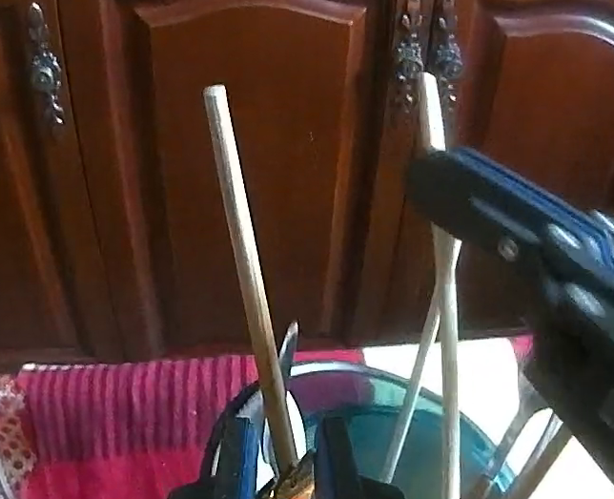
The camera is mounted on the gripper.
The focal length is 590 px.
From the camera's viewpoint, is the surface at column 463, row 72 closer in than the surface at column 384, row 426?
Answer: no
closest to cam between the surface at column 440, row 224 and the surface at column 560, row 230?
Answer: the surface at column 560, row 230
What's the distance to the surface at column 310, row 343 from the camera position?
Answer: 0.908 meters
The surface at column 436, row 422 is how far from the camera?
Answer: 0.228 meters
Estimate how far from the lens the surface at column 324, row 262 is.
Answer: 0.806 meters
